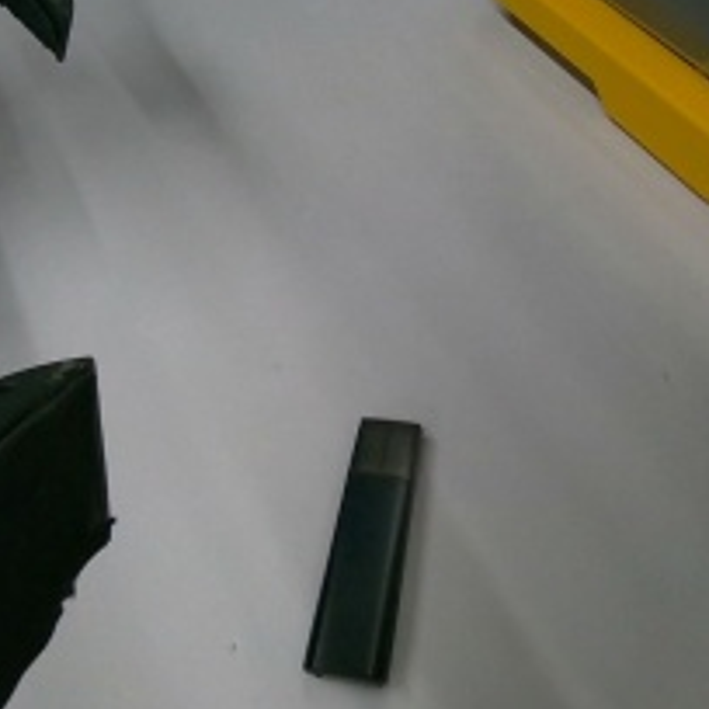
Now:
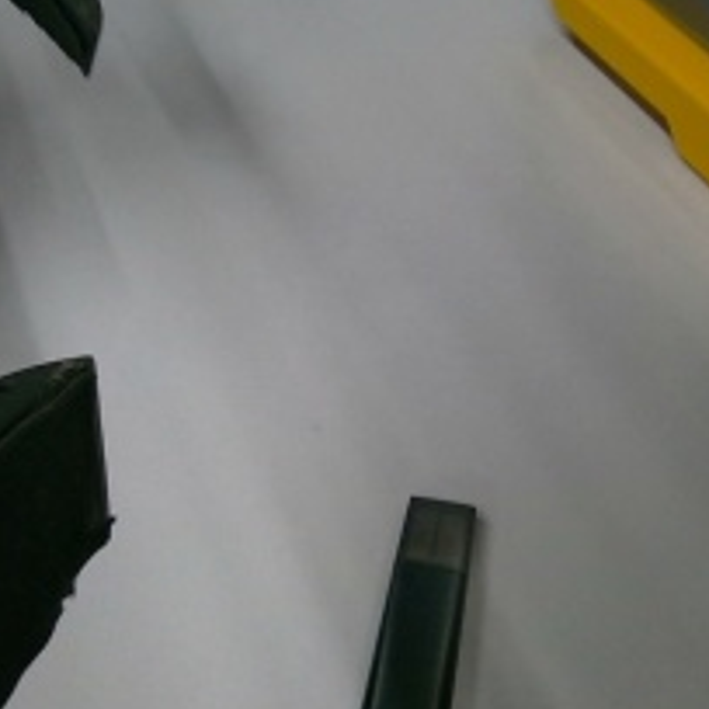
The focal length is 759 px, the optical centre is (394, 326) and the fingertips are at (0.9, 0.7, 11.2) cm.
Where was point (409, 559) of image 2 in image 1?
[359, 472]
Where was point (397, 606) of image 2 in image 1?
[347, 511]
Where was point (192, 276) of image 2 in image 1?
[166, 245]
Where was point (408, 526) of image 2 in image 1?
[359, 445]
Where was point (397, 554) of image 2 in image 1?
[349, 471]
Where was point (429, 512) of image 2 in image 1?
[377, 431]
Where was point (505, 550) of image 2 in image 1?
[452, 463]
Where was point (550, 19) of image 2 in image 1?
out of view
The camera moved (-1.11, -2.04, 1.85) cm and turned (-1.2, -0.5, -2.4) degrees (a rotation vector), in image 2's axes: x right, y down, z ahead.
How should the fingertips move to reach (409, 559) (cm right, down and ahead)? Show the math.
Same point in image 1: (359, 472)
Lens distortion: small
Without the rotation = (359, 472) rotated by (1.2, 0.5, 2.4) degrees = (360, 454)
Disparity in y = 454 - 559 = -105 px
Pixels from centre = 454 - 326 = 128 px
Depth = (focal length * move down - pixels from centre * move ahead) / disparity = (759 * (-2.04) - 128 * 1.85) / (-105) = (-1548.36 - 236.8) / (-105) = -1785.16 / (-105) = 17.0 cm
Right of the camera = (x - centre x) * depth / focal length = (409 - 394) * 17.0 / 759 = 0.3 cm
Down from the camera = (y - centre y) * depth / focal length = (559 - 326) * 17.0 / 759 = 5.2 cm
From the fingertips = (right, down, depth) - fingertips = (0.3, 5.2, 17.0) - (0.9, 0.7, 11.2) = (-0.6, 4.5, 5.8) cm
Is that point where the fingertips would close? no
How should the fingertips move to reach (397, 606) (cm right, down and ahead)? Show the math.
Same point in image 1: (347, 511)
Lens distortion: small
Without the rotation = (347, 511) rotated by (1.2, 0.5, 2.4) degrees = (347, 492)
Disparity in y = 492 - 606 = -114 px
Pixels from centre = 492 - 326 = 166 px
Depth = (focal length * move down - pixels from centre * move ahead) / disparity = (759 * (-2.04) - 166 * 1.85) / (-114) = (-1548.36 - 307.1) / (-114) = -1855.46 / (-114) = 16.3 cm
Right of the camera = (x - centre x) * depth / focal length = (397 - 394) * 16.3 / 759 = 0.1 cm
Down from the camera = (y - centre y) * depth / focal length = (606 - 326) * 16.3 / 759 = 6.0 cm
From the fingertips = (right, down, depth) - fingertips = (0.1, 6.0, 16.3) - (0.9, 0.7, 11.2) = (-0.8, 5.3, 5.1) cm
Is that point where the fingertips would close? no
